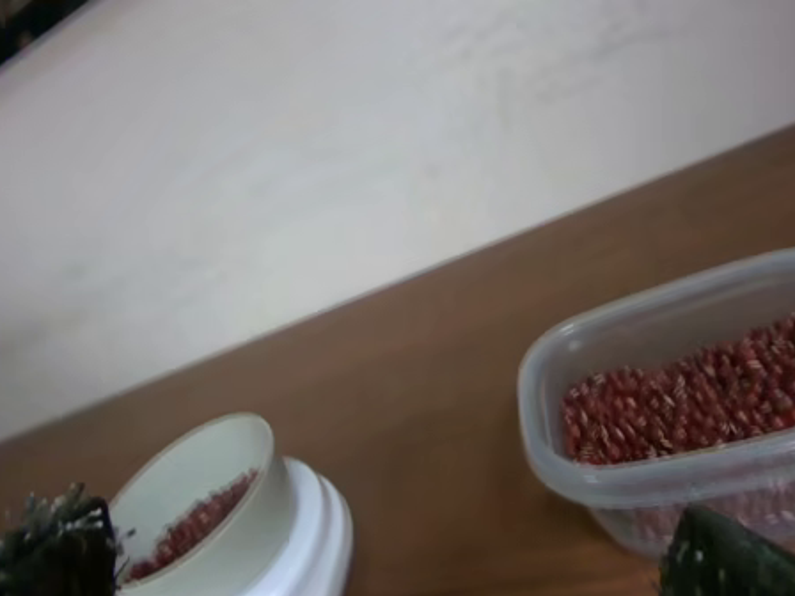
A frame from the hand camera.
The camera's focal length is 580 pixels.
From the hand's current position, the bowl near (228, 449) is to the left.
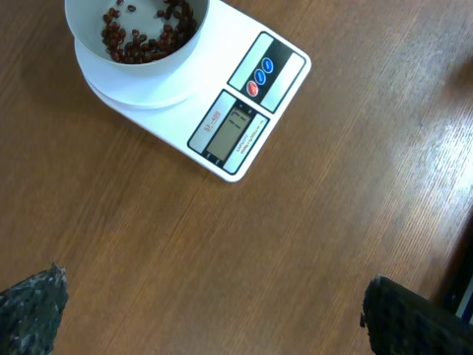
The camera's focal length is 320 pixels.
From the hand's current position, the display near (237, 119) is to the right.
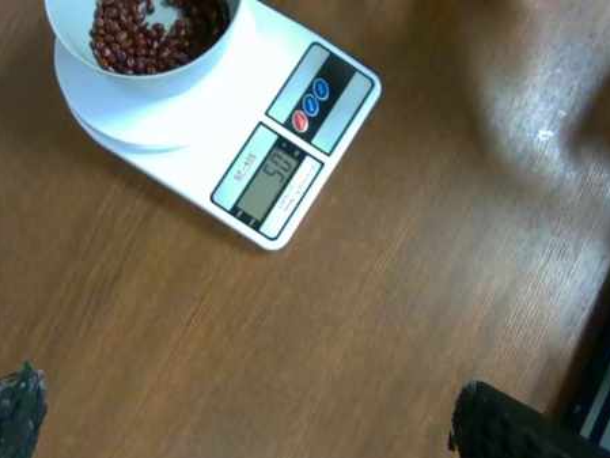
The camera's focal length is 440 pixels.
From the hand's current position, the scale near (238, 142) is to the left.
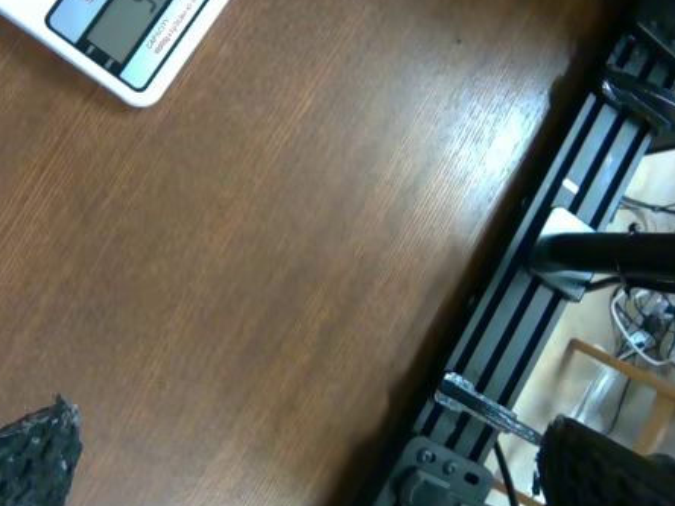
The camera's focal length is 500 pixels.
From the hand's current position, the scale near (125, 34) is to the left.
